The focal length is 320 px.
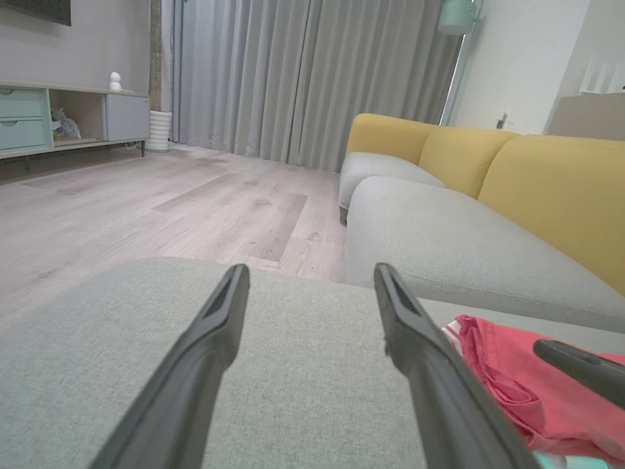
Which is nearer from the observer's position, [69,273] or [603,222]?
[603,222]

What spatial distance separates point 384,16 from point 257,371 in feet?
12.44

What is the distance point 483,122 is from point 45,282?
273.8 centimetres

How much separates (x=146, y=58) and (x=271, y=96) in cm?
123.2

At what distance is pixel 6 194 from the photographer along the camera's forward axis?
4.793 ft

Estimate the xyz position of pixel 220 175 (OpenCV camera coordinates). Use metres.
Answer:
(-0.731, -0.467, 2.533)

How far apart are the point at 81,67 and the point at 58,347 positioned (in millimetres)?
2791

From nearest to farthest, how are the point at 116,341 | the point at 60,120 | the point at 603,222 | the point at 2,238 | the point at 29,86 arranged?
the point at 116,341
the point at 603,222
the point at 2,238
the point at 29,86
the point at 60,120

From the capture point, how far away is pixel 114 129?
7.444 feet

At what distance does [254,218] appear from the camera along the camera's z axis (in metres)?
1.75

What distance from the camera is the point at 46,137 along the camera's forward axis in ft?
5.69

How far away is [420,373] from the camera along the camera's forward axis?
0.07 m

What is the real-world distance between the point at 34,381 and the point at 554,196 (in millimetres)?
1321

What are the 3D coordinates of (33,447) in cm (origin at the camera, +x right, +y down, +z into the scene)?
(-16.8, 12.8, 17.4)

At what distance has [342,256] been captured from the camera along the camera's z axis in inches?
58.13

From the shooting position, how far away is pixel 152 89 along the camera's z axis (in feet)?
9.56

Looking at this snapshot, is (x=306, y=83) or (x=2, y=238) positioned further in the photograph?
(x=306, y=83)

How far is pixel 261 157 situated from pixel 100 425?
12.112ft

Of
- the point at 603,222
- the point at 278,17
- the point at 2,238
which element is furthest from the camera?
the point at 278,17

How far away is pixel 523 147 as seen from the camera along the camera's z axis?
1323 mm

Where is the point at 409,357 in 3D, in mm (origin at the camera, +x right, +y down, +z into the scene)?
(24, 30, 77)

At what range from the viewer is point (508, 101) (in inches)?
82.34

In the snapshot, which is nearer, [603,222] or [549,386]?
[549,386]
